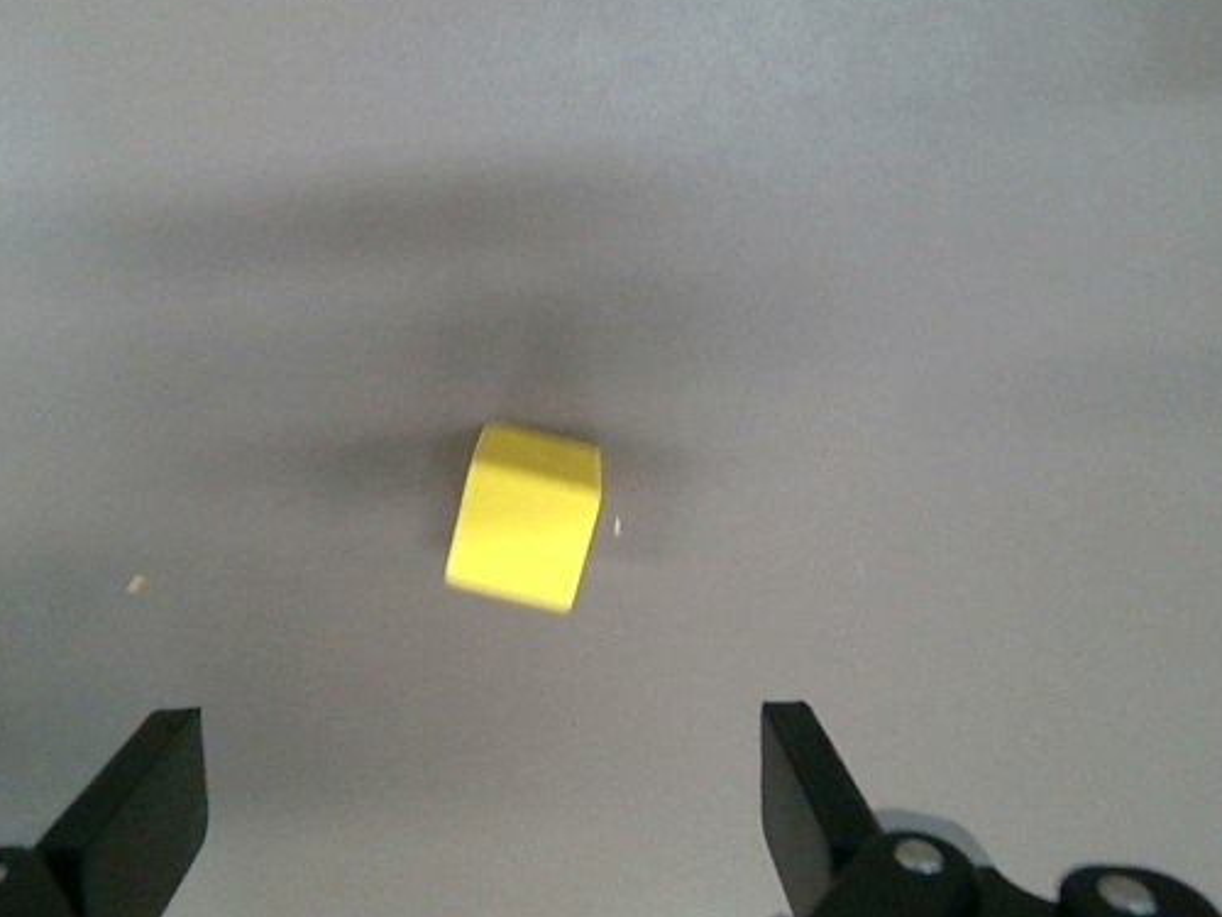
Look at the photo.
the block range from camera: 34.5 centimeters
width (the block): 4.8 centimeters
